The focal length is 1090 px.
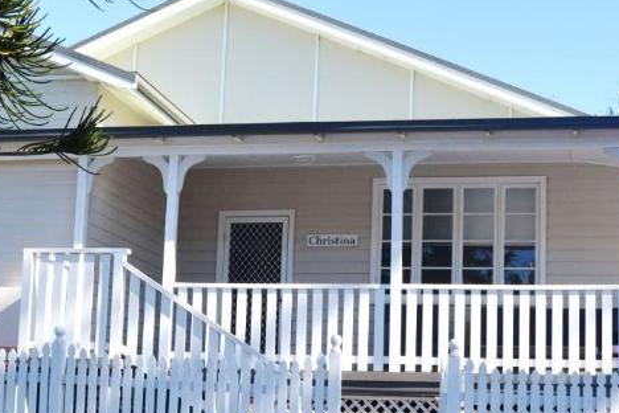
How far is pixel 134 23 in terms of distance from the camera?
20700 mm

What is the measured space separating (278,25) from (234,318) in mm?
6340

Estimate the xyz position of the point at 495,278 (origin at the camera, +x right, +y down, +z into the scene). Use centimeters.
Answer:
(282, 109, 1641)

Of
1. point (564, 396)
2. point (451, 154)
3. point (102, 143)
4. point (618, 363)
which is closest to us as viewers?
point (102, 143)

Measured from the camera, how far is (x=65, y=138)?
6.54m

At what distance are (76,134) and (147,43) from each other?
14699mm

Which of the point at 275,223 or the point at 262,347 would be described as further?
the point at 275,223

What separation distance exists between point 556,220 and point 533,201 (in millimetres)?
456

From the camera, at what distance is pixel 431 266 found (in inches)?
662

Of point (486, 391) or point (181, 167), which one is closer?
point (486, 391)

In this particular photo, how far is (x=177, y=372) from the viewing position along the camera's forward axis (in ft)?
36.2

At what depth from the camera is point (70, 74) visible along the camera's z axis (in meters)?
17.1

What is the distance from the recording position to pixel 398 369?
42.8 ft

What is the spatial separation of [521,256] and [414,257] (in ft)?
5.40

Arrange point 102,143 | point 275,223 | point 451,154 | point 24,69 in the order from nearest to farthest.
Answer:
point 24,69 < point 102,143 < point 451,154 < point 275,223

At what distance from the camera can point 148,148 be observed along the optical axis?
1474 cm

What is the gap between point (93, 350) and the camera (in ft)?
44.1

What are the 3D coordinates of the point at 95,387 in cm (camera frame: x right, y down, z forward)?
(-220, 186, 1124)

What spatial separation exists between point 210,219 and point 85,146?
1139 cm

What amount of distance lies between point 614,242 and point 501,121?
3771mm

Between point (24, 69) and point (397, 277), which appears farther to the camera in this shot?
point (397, 277)

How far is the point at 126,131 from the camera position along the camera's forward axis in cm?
1452

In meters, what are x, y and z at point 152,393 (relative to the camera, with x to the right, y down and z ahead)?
(-1.59, 1.90, 11.04)
